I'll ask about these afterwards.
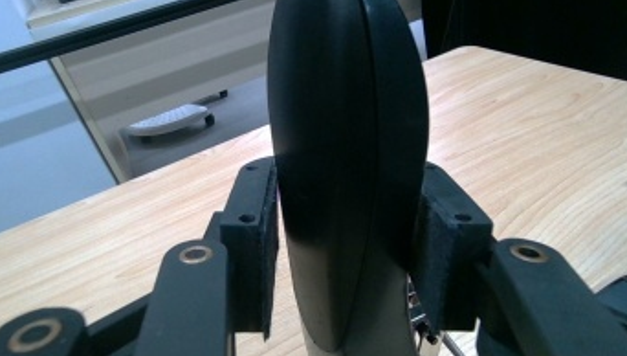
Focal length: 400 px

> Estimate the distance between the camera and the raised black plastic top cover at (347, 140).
7.4 cm.
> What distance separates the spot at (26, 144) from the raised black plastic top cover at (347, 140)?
150.4 cm.
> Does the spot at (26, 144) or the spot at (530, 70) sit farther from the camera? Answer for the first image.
The spot at (26, 144).
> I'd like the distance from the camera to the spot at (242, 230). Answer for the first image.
7.5 cm.
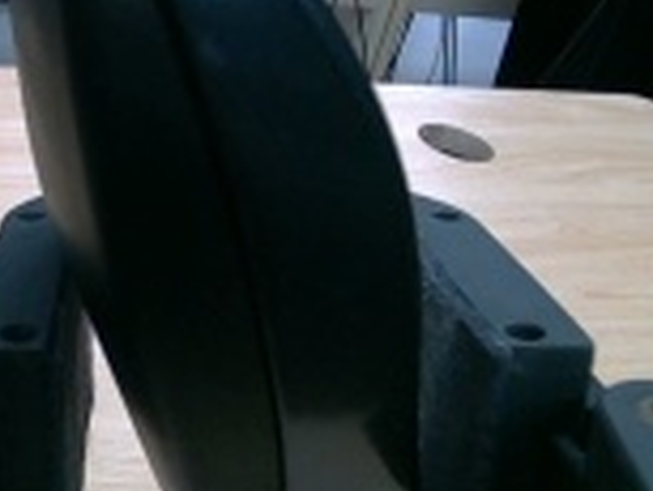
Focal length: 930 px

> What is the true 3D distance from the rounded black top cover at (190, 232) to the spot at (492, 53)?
195.7 cm.
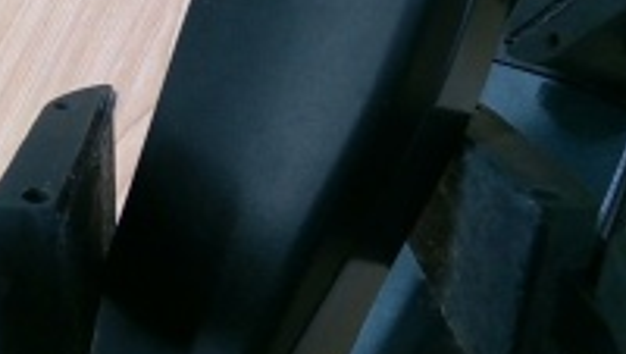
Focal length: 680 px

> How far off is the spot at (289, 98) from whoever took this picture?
7.0 cm.
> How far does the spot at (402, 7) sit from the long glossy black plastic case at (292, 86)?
1.3 cm.
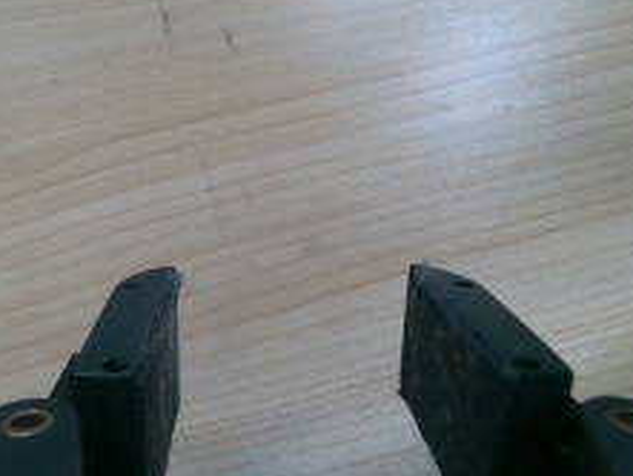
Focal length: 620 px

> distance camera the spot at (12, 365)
13.9 cm.
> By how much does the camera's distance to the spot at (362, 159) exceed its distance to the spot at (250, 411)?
5.3 cm.
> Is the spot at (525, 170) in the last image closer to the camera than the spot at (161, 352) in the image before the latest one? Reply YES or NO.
NO.
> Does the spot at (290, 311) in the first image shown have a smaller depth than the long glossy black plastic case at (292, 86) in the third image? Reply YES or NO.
NO.
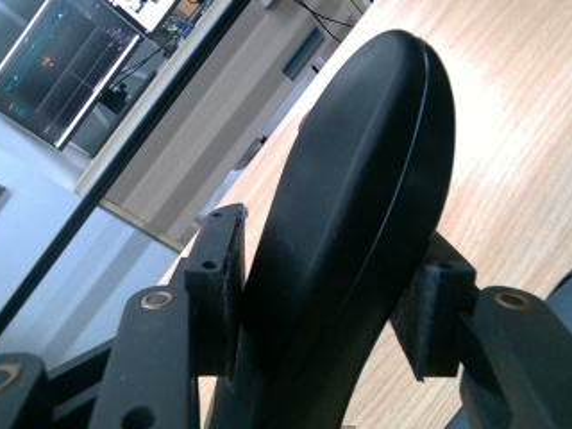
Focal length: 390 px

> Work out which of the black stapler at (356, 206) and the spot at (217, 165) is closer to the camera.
The black stapler at (356, 206).
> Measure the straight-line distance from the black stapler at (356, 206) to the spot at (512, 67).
26.6 cm.
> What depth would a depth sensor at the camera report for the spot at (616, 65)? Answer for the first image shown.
124.5 cm.
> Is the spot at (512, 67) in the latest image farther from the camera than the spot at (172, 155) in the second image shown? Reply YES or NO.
YES.
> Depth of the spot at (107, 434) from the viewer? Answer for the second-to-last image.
7.1 cm.
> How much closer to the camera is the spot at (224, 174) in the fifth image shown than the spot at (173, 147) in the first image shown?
33.2 cm.
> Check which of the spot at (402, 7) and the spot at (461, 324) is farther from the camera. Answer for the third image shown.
The spot at (461, 324).
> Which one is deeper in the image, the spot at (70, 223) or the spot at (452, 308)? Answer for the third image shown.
The spot at (452, 308).
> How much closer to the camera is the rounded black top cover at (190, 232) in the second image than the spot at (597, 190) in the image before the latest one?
11.3 cm.
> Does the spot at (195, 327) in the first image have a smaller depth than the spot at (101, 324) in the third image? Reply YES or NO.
YES.
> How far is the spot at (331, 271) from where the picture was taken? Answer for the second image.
7.1 cm.
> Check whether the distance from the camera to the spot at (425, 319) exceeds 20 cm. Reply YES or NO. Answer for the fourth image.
NO.
